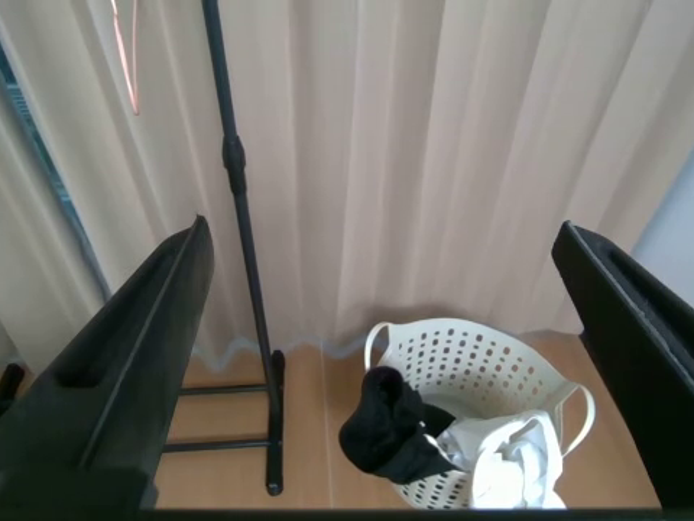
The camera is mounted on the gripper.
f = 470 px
The surface at (273,460) is at a depth of 1.181 m.
The camera's distance to the surface at (84,294) comes out to 1.151 m.
Between the surface at (12,152) and the surface at (334,485), the one lying at greater depth is the surface at (334,485).
The camera is separated from the surface at (430,103) by 0.898 m.
The surface at (544,243) lies at roughly 1.236 m from the camera.
The distance between the lens and the surface at (482,387) is 1.240 m.
